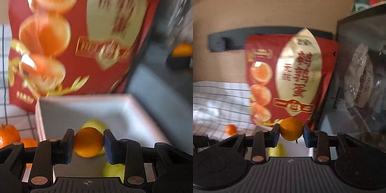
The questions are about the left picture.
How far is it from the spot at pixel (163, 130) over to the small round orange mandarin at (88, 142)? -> around 25.0cm
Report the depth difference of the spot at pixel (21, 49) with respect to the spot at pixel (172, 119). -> around -5.3cm
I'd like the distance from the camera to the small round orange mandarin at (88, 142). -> around 13.1cm
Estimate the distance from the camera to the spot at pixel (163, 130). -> around 32.7cm
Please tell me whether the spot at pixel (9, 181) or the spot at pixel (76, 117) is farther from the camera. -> the spot at pixel (76, 117)
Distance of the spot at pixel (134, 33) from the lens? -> around 28.1cm
